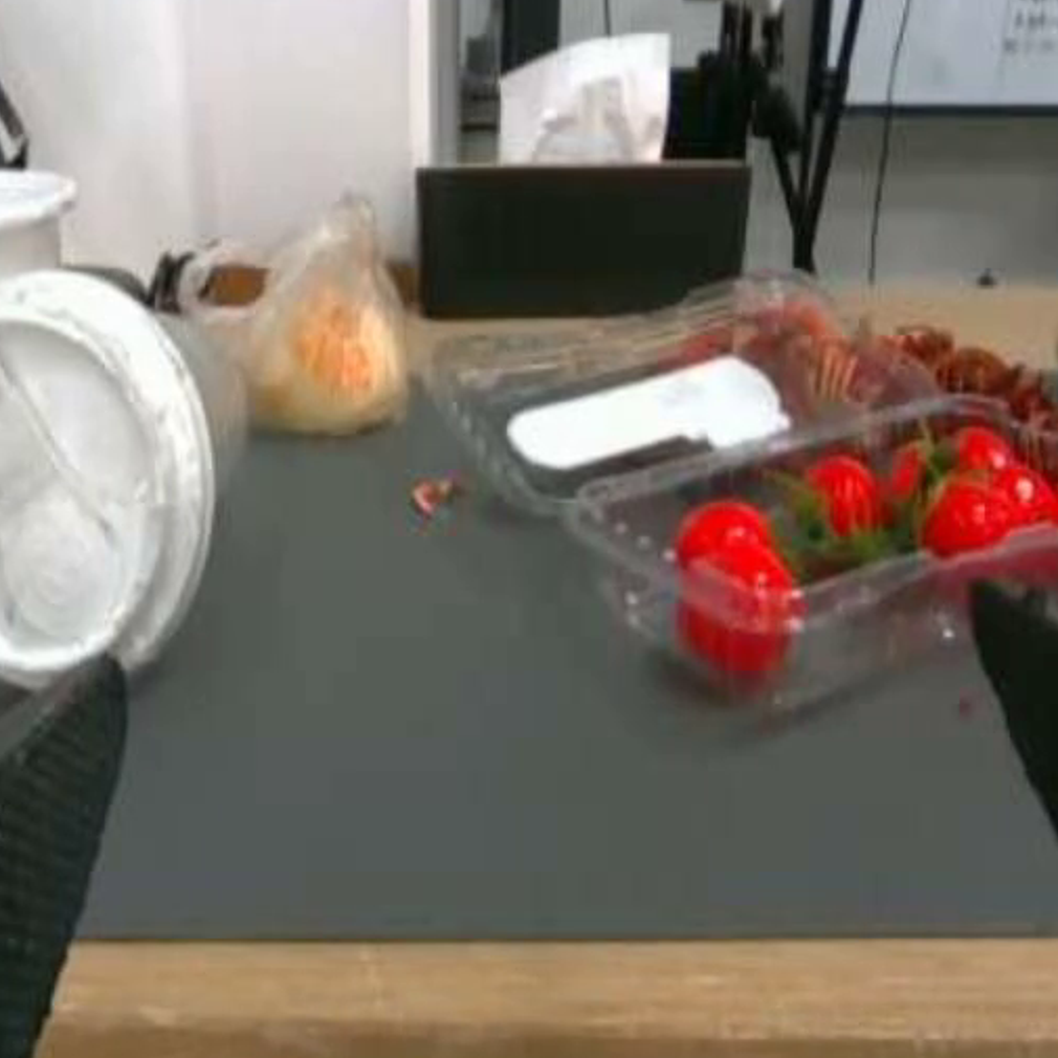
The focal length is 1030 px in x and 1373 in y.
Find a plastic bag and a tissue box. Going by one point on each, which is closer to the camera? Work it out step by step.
Plastic bag: at (321, 350), depth ≈ 47.9 cm
Tissue box: at (522, 241), depth ≈ 70.5 cm
Depths: 47.9 < 70.5
Closer: plastic bag
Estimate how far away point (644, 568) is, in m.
0.292
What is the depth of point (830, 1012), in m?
0.195
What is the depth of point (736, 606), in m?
0.266
